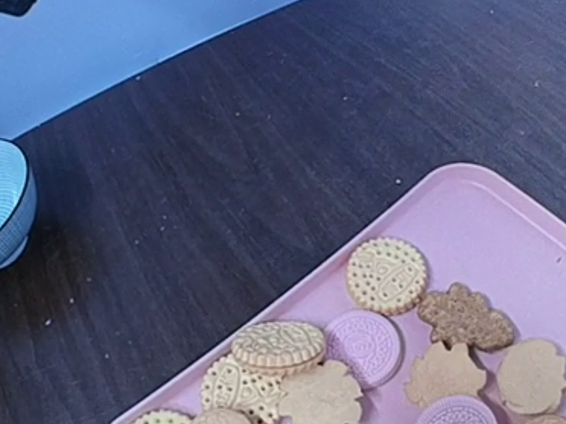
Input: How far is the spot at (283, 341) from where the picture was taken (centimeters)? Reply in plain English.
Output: Depth: 25.8 cm.
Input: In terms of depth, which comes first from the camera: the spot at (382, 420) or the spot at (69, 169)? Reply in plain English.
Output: the spot at (382, 420)
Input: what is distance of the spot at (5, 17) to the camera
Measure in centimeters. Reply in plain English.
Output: About 40.2 cm from the camera.
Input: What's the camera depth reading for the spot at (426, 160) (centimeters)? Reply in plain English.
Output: Depth: 35.3 cm.
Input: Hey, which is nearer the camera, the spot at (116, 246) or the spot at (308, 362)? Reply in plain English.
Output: The spot at (308, 362) is closest.
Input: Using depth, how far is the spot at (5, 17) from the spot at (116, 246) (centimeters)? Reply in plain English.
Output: It's about 25.4 cm.
